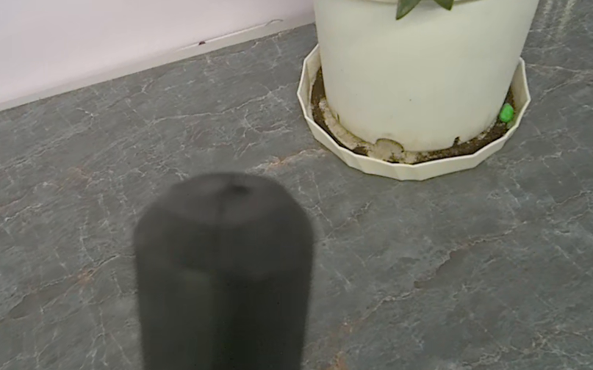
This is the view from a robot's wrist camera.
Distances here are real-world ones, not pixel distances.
The estimated distance from the point at 65,323 to the point at 505,358 is 267 mm.
The estimated distance from the point at 398,215 to the point at 188,17 is 294 mm.
The estimated distance from the point at 441,368 to the point at 365,155 is 146 mm.
